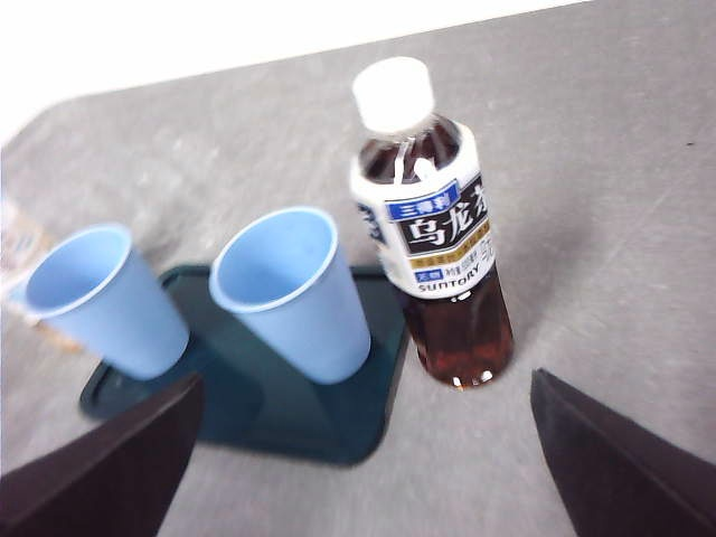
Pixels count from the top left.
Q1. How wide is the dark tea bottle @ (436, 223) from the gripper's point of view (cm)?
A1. The dark tea bottle @ (436, 223): about 5.8 cm.

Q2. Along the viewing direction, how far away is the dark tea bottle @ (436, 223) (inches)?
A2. The depth is 9.0 in.

